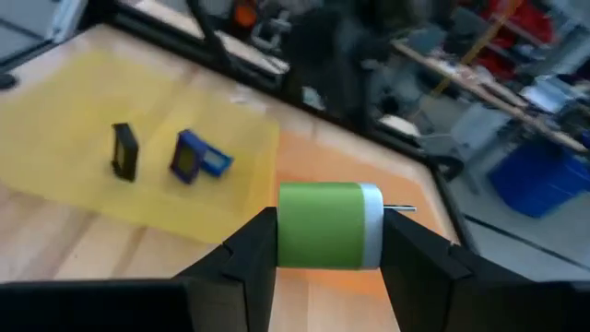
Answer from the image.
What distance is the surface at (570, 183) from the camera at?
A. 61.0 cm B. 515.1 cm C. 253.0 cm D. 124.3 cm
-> C
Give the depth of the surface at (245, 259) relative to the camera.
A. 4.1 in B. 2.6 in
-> B
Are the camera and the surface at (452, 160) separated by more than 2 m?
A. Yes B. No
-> B
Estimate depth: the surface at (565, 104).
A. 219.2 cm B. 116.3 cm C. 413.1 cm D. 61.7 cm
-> A
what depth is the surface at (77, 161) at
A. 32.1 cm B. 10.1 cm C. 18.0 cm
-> A
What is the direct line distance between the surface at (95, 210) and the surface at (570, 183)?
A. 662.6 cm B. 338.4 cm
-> B
